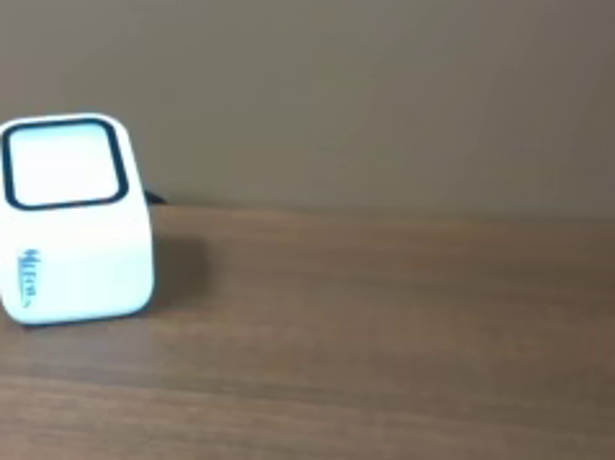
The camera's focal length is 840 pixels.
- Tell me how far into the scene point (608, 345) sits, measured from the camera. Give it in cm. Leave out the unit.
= 48.7
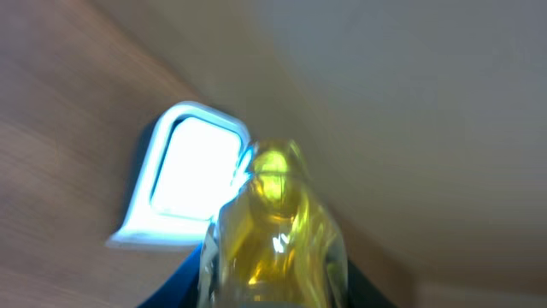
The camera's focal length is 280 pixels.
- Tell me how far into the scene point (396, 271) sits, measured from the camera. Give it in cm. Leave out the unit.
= 60.3
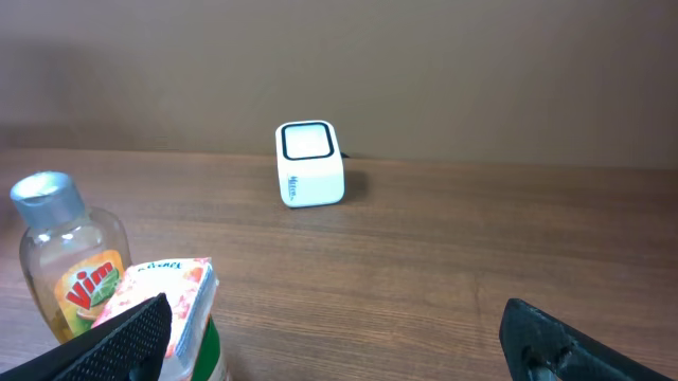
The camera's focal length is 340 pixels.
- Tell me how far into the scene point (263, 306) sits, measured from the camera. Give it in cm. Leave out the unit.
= 32.7
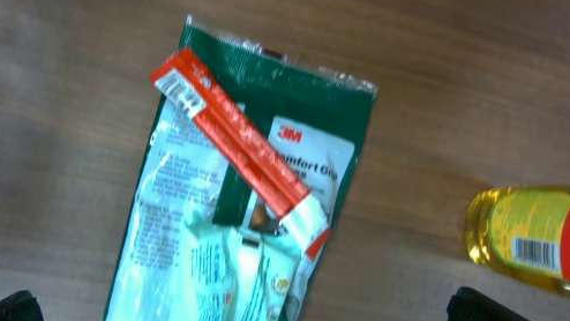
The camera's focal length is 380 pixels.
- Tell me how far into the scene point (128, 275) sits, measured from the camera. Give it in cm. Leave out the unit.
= 21.6
